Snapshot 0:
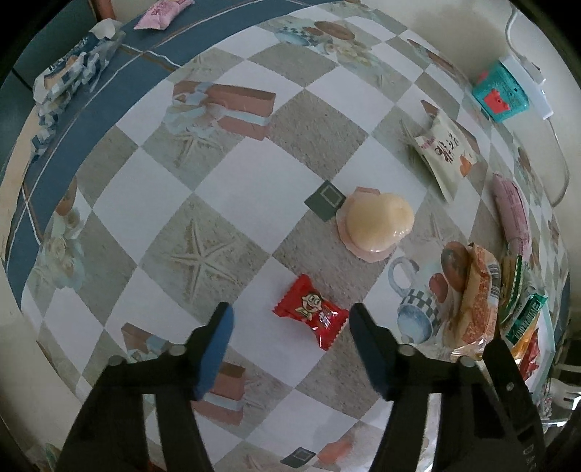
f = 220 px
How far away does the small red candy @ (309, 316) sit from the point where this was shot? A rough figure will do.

Approximately 12 centimetres

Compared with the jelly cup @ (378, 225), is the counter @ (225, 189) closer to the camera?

No

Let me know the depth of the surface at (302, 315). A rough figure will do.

Approximately 12 centimetres

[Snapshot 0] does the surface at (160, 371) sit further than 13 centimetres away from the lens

No

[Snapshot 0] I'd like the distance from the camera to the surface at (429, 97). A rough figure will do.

Approximately 17 centimetres

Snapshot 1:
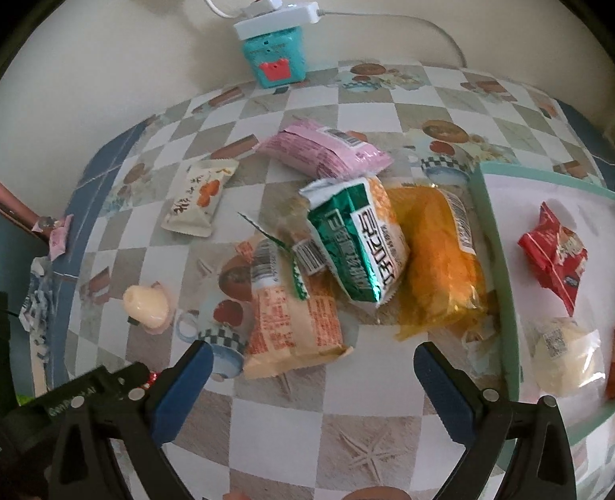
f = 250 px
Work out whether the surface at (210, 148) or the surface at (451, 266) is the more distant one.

The surface at (210, 148)

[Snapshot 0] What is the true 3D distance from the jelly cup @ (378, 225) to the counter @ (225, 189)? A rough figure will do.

Approximately 9 centimetres

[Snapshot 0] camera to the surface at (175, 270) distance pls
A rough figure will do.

Approximately 13 centimetres

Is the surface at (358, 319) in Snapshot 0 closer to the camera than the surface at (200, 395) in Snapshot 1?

Yes

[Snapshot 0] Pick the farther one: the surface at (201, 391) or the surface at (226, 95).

The surface at (226, 95)

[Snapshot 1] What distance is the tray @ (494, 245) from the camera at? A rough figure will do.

Approximately 13 centimetres

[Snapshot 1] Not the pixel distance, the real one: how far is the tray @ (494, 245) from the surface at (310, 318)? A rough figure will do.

Approximately 13 centimetres

